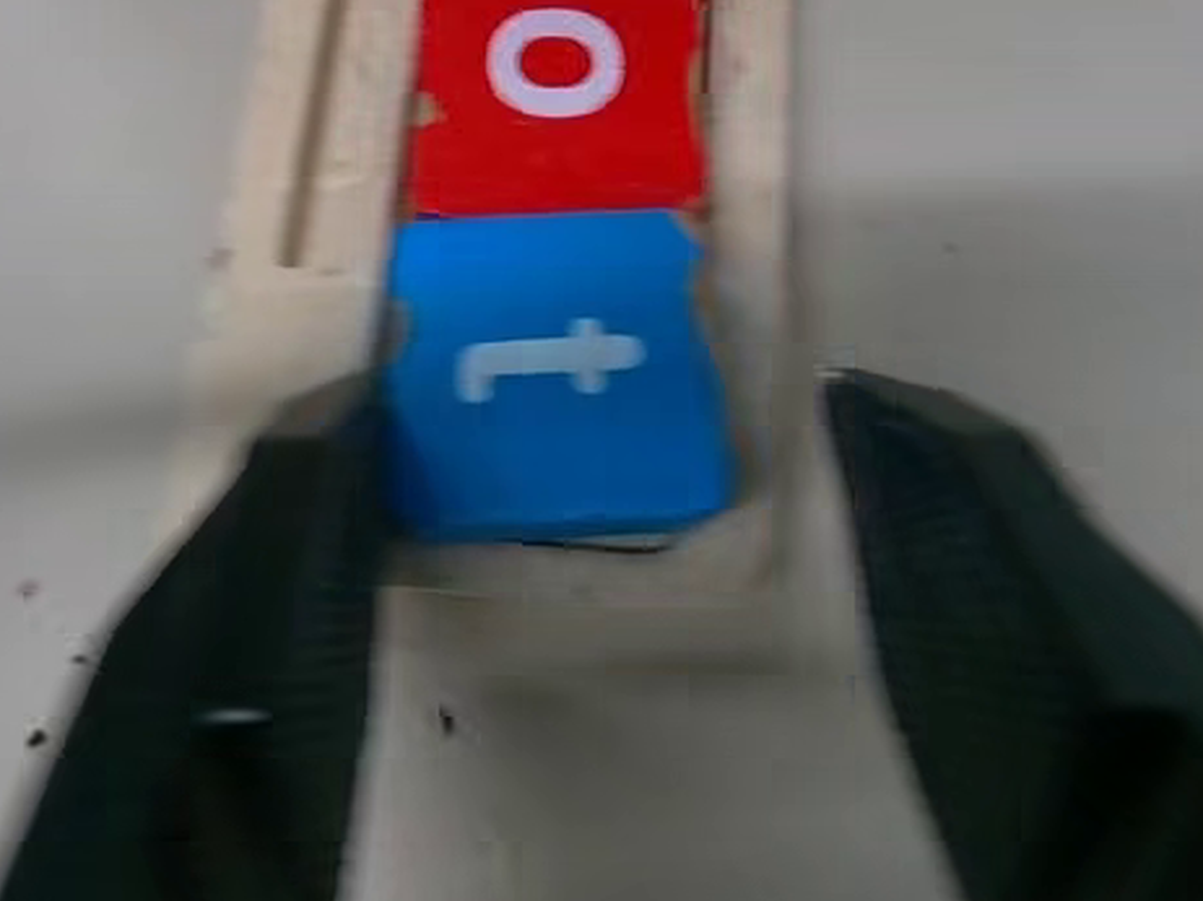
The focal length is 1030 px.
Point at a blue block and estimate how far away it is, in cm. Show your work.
Pixel: (549, 380)
Endpoints: (385, 385), (715, 368)
Span in pixels = √((715 - 385)² + (385 - 368)²) = 330 px
Physical span ≈ 3.2 cm
Depth = focal length · physical span / span in pixels = 1030 · 3.2 / 330 = 10.0 cm
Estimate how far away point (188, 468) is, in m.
0.110
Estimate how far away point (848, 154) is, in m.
0.124
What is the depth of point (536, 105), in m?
0.113
